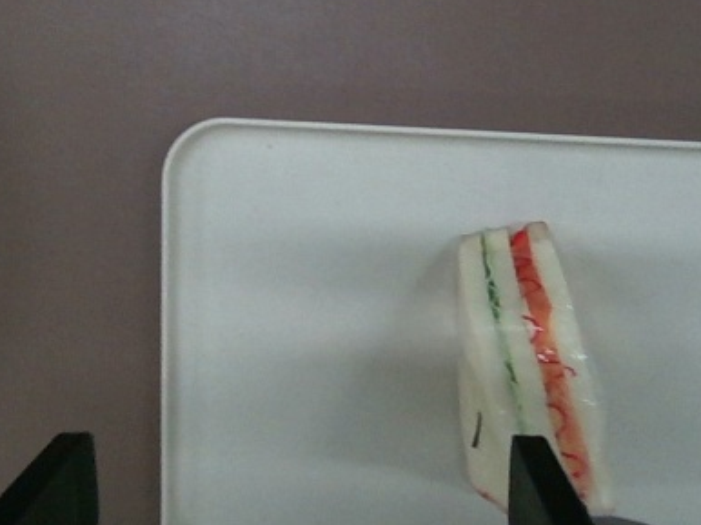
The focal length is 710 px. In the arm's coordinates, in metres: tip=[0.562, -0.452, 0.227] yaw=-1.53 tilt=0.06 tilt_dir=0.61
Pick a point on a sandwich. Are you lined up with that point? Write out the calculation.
Sandwich: at (534, 355)
Going straight down, the gripper lands at: (349, 266)
Offset right in the image ~ 0.087 m
Offset up in the image ~ -0.030 m
Image right, in the arm's axes = (cos(yaw), sin(yaw)) = (cos(-1.53), sin(-1.53)) = (0.041, -0.999)
Image up, in the arm's axes = (-sin(yaw), cos(yaw)) = (0.999, 0.041)
Move = offset right * image right + offset up * image up = 0.087 * (0.041, -0.999) + (-0.030) * (0.999, 0.041) = (-0.026, -0.088) m
Target = tip + move = (0.562, -0.452) + (-0.026, -0.088) = (0.536, -0.540) m
Distance to move = sqrt((-0.026)**2 + (-0.088)**2) = 0.092 m
Lined up (within 0.02 m)? 0.092 >= 0.02, so no
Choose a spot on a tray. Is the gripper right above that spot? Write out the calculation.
Tray: at (320, 316)
Going straight down, the gripper lands at: (349, 266)
Offset right in the image ~ -0.016 m
Offset up in the image ~ -0.027 m
Image right, in the arm's axes = (cos(yaw), sin(yaw)) = (cos(-1.53), sin(-1.53)) = (0.041, -0.999)
Image up, in the arm's axes = (-sin(yaw), cos(yaw)) = (0.999, 0.041)
Move = offset right * image right + offset up * image up = -0.016 * (0.041, -0.999) + (-0.027) * (0.999, 0.041) = (-0.028, 0.015) m
Target = tip + move = (0.562, -0.452) + (-0.028, 0.015) = (0.534, -0.437) m
Distance to move = sqrt((-0.028)**2 + 0.015**2) = 0.032 m
Lined up (within 0.02 m)? 0.032 >= 0.02, so no
